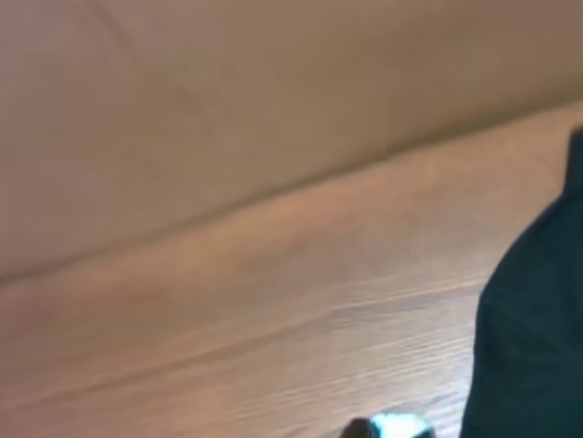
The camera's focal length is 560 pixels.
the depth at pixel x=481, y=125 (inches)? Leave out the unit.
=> 21.9
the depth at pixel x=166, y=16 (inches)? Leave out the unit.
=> 15.7
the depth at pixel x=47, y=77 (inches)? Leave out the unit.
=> 17.2
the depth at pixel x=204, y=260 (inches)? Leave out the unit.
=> 24.6
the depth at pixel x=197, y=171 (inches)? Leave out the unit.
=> 22.6
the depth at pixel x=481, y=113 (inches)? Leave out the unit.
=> 21.4
